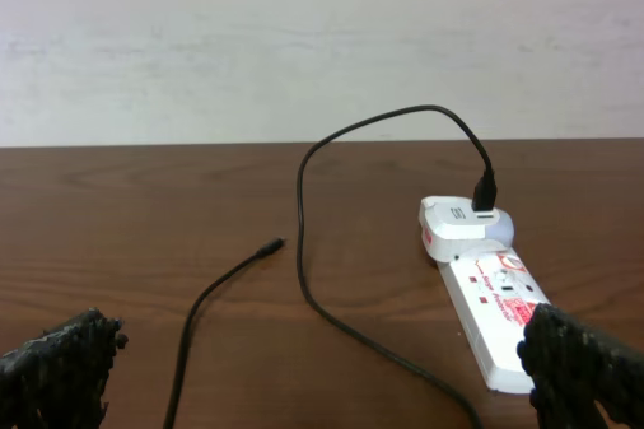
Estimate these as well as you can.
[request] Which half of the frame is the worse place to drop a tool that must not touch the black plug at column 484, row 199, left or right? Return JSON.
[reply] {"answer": "right"}
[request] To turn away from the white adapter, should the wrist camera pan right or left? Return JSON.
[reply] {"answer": "left"}
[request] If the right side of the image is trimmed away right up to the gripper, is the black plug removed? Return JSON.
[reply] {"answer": "yes"}
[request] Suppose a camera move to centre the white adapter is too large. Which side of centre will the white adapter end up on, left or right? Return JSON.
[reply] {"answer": "left"}
